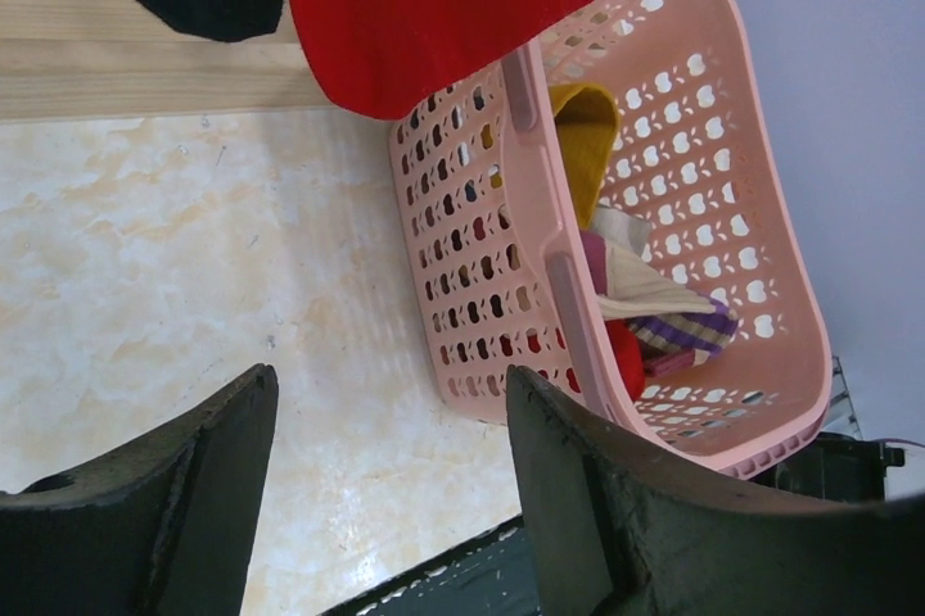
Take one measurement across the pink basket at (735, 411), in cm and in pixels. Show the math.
True span ≈ 23.1 cm
Edge pixels: (421, 307), (784, 208)
Span in pixels = √((784 - 421)² + (307 - 208)²) = 376 px
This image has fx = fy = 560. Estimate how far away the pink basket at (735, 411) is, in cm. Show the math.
Distance = focal length · true span / span in pixels = 560 · 23.1 / 376 = 34.4 cm
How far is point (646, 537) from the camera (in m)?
0.068
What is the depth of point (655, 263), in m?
0.404
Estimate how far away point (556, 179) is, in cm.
24.5
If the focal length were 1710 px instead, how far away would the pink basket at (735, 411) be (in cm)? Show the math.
Distance = focal length · true span / span in pixels = 1710 · 23.1 / 376 = 105.1 cm
